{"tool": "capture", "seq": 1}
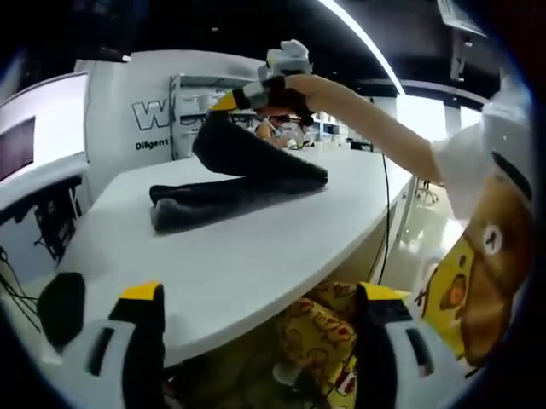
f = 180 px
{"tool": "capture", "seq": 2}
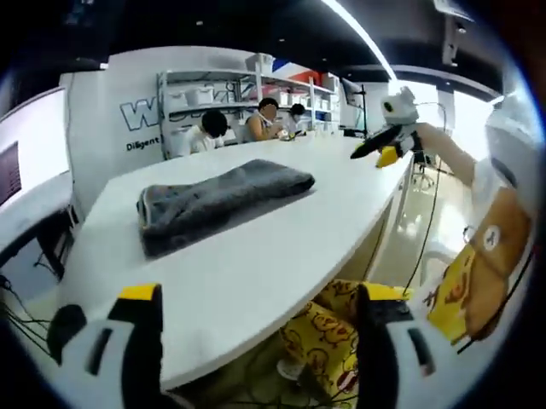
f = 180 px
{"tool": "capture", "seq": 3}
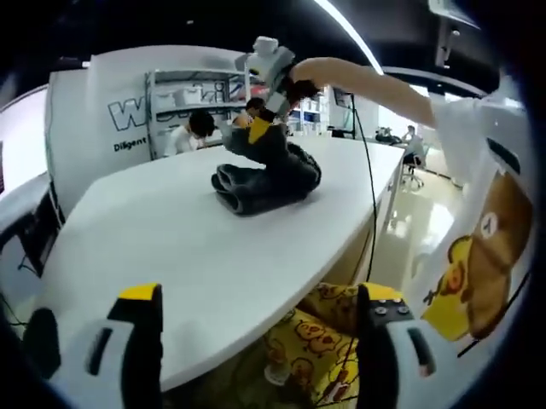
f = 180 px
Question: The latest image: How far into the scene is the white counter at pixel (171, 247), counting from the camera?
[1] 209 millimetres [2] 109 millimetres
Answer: 1

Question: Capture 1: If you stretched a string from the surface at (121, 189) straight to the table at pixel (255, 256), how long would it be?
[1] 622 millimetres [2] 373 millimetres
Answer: 1

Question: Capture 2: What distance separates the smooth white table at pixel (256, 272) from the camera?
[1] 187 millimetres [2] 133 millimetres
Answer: 1

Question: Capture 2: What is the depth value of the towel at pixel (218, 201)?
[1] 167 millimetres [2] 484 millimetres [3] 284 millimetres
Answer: 3

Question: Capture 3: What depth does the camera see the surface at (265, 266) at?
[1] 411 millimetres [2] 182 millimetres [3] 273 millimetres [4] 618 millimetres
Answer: 2

